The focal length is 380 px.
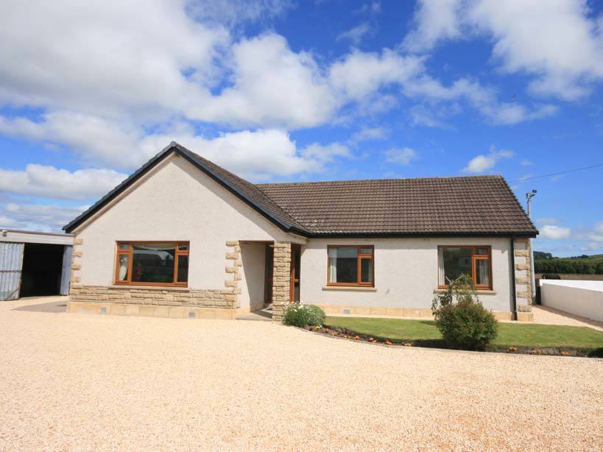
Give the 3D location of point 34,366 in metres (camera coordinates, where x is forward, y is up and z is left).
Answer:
(7.55, -2.74, 5.18)

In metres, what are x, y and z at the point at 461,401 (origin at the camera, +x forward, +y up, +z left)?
(5.84, -2.69, -2.45)

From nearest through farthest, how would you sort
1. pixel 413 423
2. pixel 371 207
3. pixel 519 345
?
1. pixel 413 423
2. pixel 519 345
3. pixel 371 207

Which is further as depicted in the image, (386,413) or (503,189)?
(503,189)

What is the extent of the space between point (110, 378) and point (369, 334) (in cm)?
662

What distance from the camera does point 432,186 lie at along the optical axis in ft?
61.1

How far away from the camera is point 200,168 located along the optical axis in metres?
14.6

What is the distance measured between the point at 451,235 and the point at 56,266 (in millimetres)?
23567

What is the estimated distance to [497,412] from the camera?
17.7 feet

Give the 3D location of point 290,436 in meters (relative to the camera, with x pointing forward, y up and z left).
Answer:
(4.69, -2.57, 0.13)

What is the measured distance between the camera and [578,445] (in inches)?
176

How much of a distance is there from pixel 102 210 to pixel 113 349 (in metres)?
8.16

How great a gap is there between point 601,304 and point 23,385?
59.5ft

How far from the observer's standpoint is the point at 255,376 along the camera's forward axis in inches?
277

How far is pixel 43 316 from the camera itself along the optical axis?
1405 centimetres

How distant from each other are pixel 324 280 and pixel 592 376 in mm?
9999

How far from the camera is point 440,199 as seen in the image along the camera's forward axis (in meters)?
17.3

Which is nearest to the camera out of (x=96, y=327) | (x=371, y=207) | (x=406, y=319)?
(x=96, y=327)

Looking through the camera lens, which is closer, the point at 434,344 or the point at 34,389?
the point at 34,389

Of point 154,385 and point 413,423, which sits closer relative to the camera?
point 413,423

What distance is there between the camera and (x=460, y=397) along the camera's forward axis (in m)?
6.03

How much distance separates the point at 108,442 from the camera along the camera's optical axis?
14.8ft

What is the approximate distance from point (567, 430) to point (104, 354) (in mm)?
8600
